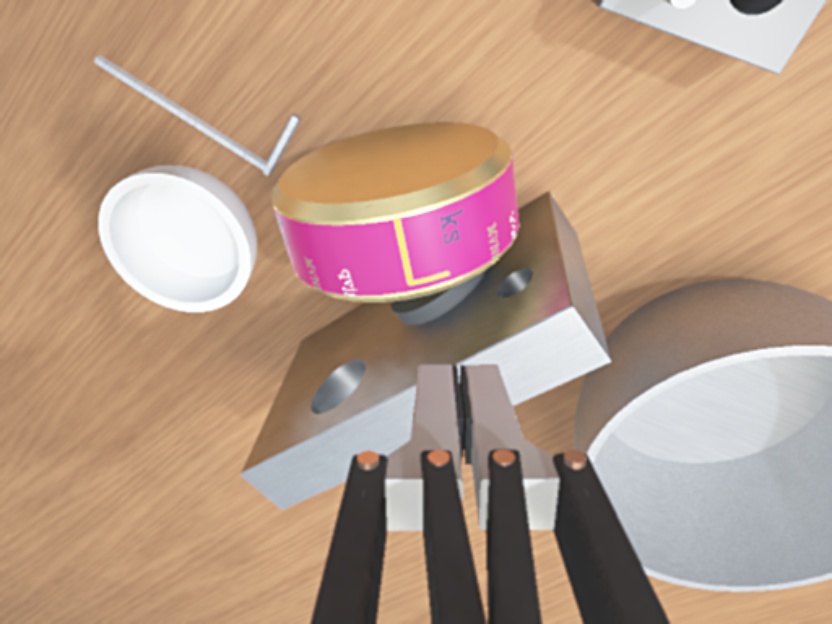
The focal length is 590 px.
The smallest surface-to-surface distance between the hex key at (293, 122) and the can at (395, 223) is 19 mm.
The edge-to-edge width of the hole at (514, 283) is 15 mm.
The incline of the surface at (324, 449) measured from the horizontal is 0 degrees.
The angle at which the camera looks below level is 56 degrees.
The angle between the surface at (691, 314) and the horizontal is 82 degrees.
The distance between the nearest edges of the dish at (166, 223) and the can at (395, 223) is 33 mm.
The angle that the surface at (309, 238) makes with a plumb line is 59 degrees.
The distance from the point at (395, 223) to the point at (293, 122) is 97 mm.
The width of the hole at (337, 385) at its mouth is 29 mm.
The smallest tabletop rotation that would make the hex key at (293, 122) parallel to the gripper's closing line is 34 degrees.
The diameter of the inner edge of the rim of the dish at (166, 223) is 58 mm.
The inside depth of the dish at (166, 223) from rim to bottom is 18 mm.
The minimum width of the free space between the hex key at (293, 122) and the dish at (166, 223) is 14 mm.
